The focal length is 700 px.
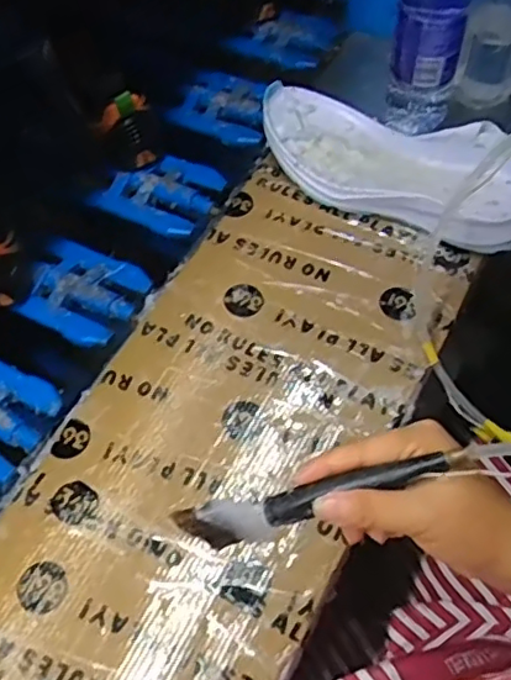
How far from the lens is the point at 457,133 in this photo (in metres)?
0.675

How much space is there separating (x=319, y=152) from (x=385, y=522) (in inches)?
16.07

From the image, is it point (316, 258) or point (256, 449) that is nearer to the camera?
point (256, 449)

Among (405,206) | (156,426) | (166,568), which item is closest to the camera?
(166,568)

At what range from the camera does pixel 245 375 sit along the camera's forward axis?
57.4 cm

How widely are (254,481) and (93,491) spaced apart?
121mm

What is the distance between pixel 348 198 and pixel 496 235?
13.4cm

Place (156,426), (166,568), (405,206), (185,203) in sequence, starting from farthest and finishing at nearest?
(185,203), (405,206), (156,426), (166,568)

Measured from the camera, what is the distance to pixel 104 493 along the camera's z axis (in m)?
0.531

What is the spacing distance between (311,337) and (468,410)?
0.463 ft

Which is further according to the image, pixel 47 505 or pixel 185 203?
pixel 185 203

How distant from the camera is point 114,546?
50.8 centimetres

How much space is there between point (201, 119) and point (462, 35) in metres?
0.299

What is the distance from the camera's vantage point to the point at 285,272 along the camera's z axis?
62.5 cm

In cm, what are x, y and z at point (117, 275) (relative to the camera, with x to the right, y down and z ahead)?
(-13.4, -6.3, 68.1)

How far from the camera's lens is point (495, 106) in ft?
2.403

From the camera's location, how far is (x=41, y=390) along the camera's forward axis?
0.620 m

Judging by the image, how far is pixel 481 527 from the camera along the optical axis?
0.353 metres

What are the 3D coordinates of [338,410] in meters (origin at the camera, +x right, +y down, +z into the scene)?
(0.066, 0.055, 0.554)

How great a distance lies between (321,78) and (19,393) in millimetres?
503

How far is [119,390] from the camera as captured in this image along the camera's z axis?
572mm

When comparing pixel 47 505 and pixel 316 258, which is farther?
pixel 316 258

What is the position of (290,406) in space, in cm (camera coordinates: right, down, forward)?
(2.8, 5.2, 55.6)
